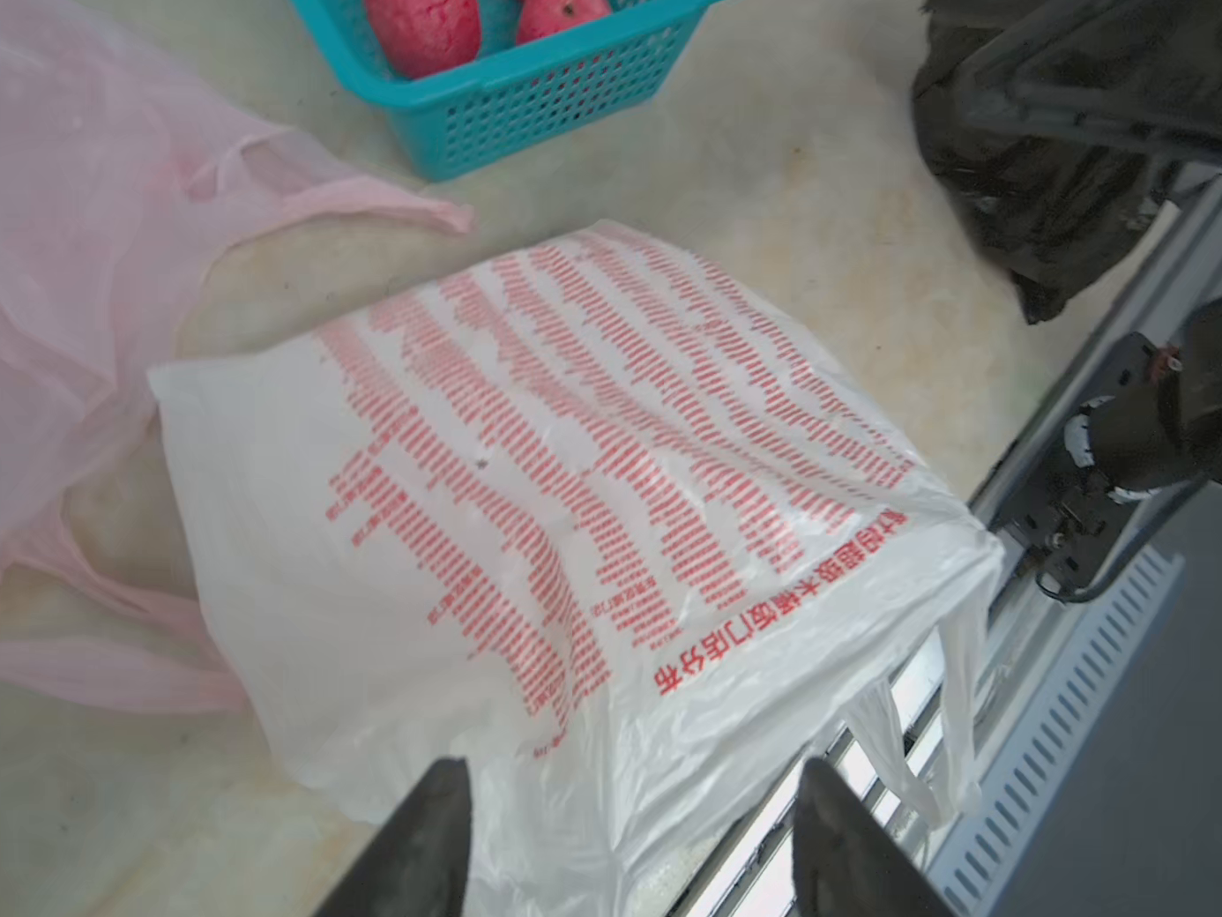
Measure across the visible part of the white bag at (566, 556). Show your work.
Actual size ≈ 23.7 cm
Edge pixels: (376, 305), (752, 802)
Size in the image = √((752 − 376)² + (802 − 305)²) = 623 px
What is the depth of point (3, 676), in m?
0.281
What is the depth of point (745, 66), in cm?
46.8
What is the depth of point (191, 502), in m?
0.239
